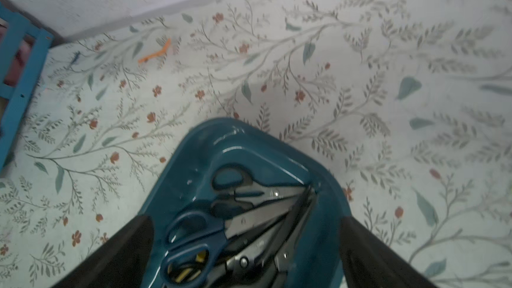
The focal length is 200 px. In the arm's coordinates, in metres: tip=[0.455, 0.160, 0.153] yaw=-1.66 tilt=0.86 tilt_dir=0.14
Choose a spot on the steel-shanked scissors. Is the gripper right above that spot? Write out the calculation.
Steel-shanked scissors: pixel (209, 240)
Where the gripper would land: (274, 212)
Error right in the image ≈ -0.067 m
Error up in the image ≈ -0.025 m
Image right, in the arm's axes = (cos(yaw), sin(yaw)) = (cos(-1.66), sin(-1.66)) = (-0.089, -0.996)
Image up, in the arm's axes = (-sin(yaw), cos(yaw)) = (0.996, -0.089)
Move = error right × image right + error up × image up = -0.067 × (-0.089, -0.996) + (-0.025) × (0.996, -0.089) = (-0.019, 0.069) m
Goal = tip + move = (0.455, 0.160) + (-0.019, 0.069) = (0.436, 0.229) m
Length of the move = √((-0.019)² + 0.069²) = 0.072 m
Lined up (within 0.02 m)? 0.072 ≥ 0.02, so no
